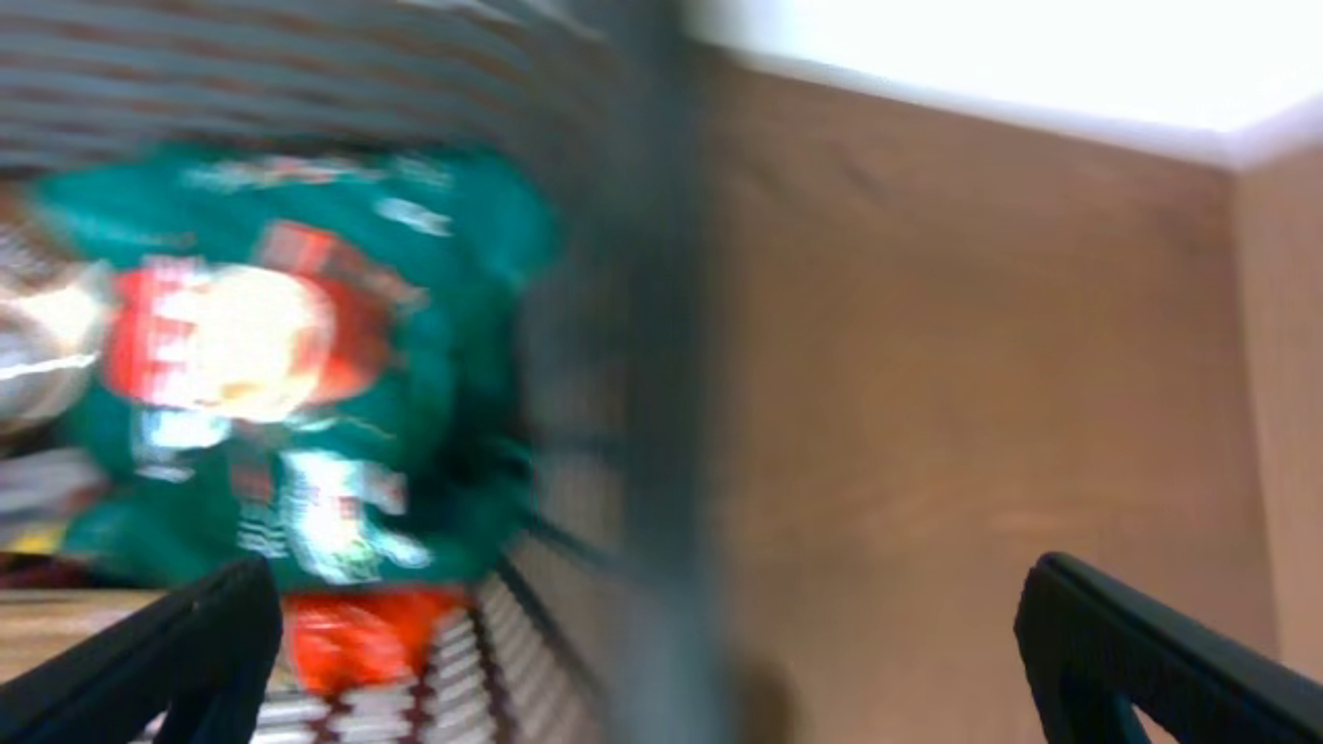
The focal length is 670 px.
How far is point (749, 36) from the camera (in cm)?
47.7
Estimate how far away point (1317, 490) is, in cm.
52.7
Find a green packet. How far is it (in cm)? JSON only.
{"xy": [292, 420], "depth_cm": 23.0}
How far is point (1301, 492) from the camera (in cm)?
53.8
